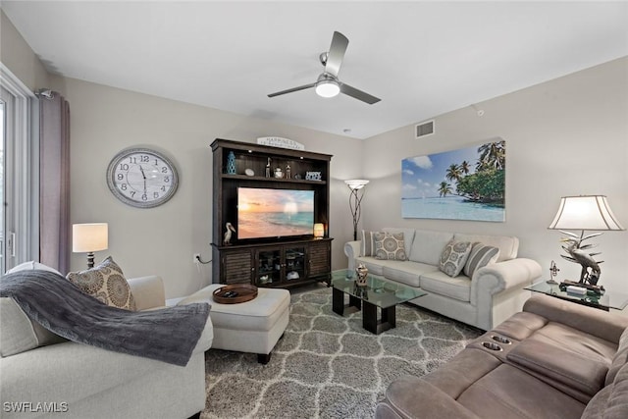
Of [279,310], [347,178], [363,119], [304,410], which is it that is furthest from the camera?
[347,178]

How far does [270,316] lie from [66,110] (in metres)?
2.77

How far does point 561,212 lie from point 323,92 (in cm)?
229

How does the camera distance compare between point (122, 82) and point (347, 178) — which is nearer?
point (122, 82)

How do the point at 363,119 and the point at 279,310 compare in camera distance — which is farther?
the point at 363,119

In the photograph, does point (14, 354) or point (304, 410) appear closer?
point (14, 354)

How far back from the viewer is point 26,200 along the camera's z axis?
2205 millimetres

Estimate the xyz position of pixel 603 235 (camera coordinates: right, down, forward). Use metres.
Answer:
(2.71, 0.25, 2.36)

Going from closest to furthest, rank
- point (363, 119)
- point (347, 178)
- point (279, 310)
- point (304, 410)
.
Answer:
1. point (304, 410)
2. point (279, 310)
3. point (363, 119)
4. point (347, 178)

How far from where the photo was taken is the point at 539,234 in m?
2.75

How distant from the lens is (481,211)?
3.20 m

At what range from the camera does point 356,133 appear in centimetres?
460

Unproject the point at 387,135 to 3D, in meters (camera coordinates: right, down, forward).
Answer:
(1.28, -1.29, 4.44)

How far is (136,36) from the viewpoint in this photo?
79.5 inches

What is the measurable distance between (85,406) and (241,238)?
2.34m

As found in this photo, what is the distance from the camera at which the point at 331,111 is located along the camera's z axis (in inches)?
139

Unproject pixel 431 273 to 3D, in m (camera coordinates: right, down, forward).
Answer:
(1.36, 0.74, 2.93)

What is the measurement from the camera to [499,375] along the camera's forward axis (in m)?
1.15

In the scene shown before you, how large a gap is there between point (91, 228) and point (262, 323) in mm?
1788

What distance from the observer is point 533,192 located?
2.79 metres

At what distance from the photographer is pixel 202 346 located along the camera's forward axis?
54.1 inches

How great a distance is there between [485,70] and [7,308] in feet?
12.2

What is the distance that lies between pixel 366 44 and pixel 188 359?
2497 mm
